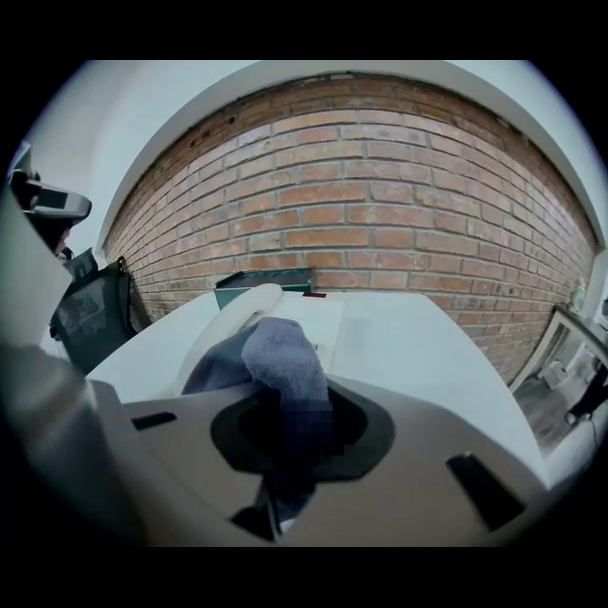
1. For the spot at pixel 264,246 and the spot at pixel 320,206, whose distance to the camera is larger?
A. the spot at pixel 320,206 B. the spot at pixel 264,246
B
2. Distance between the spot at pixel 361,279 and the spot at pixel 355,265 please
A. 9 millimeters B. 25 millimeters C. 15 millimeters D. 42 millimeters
D
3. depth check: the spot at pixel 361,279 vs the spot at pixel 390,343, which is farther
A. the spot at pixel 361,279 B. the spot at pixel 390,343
A
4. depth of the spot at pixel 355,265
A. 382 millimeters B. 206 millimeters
A
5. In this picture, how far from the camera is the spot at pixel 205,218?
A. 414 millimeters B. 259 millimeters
A
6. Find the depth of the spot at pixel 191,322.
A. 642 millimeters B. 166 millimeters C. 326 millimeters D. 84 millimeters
C
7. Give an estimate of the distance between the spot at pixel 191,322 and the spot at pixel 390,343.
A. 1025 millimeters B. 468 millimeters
B
